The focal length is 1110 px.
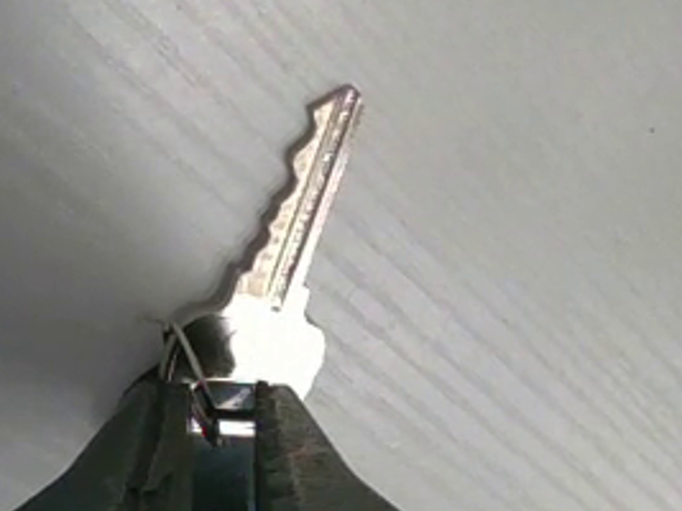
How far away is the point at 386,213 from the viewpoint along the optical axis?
6.06 inches

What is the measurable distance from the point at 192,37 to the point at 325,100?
20 mm

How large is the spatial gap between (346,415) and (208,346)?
1.16 inches

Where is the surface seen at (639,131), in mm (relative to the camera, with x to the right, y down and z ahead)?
(43, -18, 165)

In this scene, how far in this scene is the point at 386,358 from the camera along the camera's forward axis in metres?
0.167

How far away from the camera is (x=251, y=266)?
0.486 ft

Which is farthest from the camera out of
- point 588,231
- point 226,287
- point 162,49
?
point 588,231

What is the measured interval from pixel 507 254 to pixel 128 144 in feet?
0.202

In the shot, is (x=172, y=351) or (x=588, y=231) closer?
(x=172, y=351)

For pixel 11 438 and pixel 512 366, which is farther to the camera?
pixel 512 366

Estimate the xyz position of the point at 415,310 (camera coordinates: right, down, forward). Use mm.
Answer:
(10, 8, 165)

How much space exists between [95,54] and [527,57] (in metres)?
0.059

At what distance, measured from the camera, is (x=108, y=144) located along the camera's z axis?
13.1 cm

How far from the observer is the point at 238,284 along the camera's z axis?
0.489 ft

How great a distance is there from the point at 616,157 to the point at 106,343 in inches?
3.09

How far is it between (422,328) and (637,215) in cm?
3.7

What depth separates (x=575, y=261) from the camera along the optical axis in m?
0.173

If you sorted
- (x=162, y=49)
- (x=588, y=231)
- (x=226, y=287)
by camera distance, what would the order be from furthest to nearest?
(x=588, y=231) > (x=226, y=287) > (x=162, y=49)

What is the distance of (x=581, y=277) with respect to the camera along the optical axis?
175 mm

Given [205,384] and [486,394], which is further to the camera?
[486,394]

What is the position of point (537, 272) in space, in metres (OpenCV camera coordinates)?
(0.029, 0.003, 0.171)

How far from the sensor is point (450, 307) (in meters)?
0.168

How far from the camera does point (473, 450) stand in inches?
7.31
